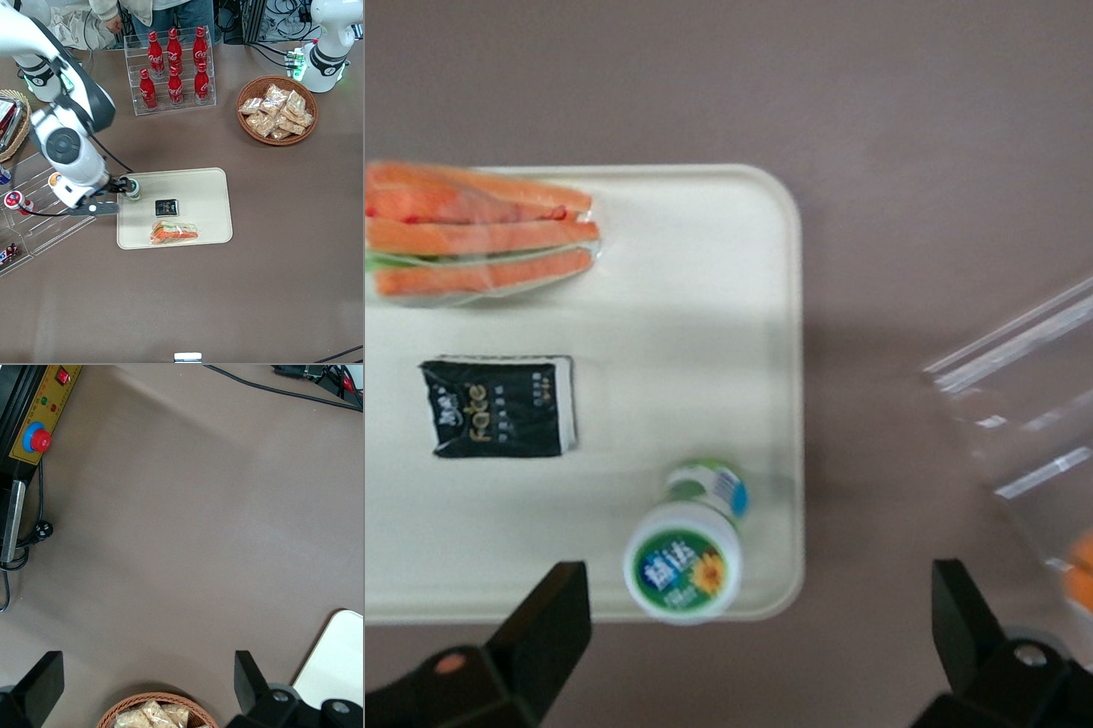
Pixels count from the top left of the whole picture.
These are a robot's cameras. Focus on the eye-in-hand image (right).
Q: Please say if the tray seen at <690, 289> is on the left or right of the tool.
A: left
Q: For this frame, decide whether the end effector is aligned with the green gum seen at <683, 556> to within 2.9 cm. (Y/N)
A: N.
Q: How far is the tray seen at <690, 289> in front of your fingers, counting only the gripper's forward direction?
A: The tray seen at <690, 289> is 19 cm ahead.
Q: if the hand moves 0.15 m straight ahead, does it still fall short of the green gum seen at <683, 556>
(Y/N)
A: N.
